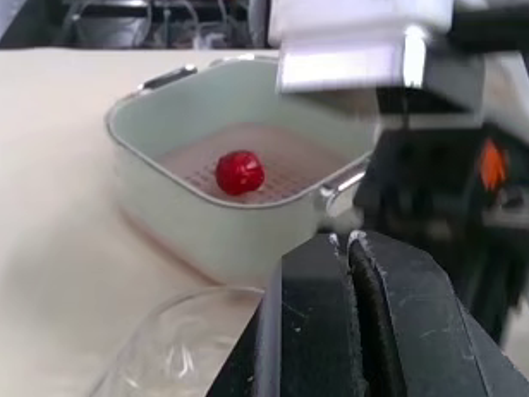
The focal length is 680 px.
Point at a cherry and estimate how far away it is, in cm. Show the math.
Location: (241, 174)
Edges: (216, 180), (262, 165)
Size in the image = √((262 − 216)² + (180 − 165)²) = 48 px
True size ≈ 3.1 cm
Depth = focal length × true size ÷ size in the image = 680 × 3.1 ÷ 48 = 43.9 cm
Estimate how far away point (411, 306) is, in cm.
7.0
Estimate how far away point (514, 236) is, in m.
0.18
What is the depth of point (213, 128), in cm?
49.2
